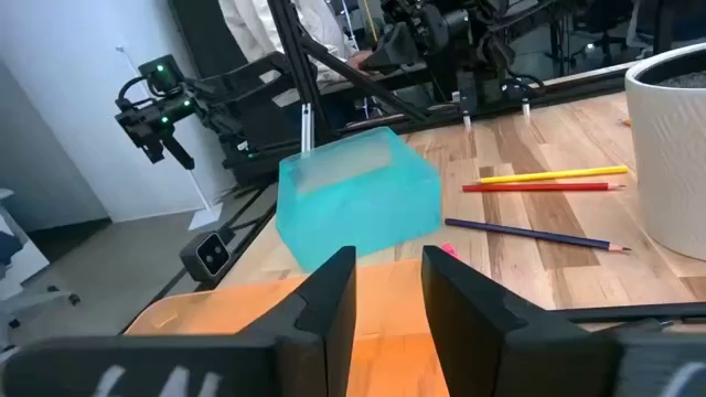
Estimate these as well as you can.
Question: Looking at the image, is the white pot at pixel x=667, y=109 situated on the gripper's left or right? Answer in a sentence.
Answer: Relative to my fingers, the white pot at pixel x=667, y=109 is on my right.

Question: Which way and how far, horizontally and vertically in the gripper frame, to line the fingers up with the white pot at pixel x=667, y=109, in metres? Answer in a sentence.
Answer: In gripper coordinates, pointing the fingers straight at the white pot at pixel x=667, y=109 calls for a shift of 0.19 m to the right and 0.03 m up.

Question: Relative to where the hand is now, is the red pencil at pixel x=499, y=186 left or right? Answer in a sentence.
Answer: With respect to the fingers, the red pencil at pixel x=499, y=186 is located on the right.

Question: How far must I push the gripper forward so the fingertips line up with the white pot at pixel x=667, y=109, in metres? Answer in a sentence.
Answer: To be level with the white pot at pixel x=667, y=109, the gripper must still advance 0.14 m.

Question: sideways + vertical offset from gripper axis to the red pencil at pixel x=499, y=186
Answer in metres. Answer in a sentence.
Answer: The alignment correction needed for the red pencil at pixel x=499, y=186 in the tool frame is 0.17 m to the right and 0.09 m down.

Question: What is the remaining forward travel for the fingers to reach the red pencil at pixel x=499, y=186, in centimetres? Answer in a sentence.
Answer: The forward distance from the fingertips along the gripper's axis to the red pencil at pixel x=499, y=186 is 33 cm.

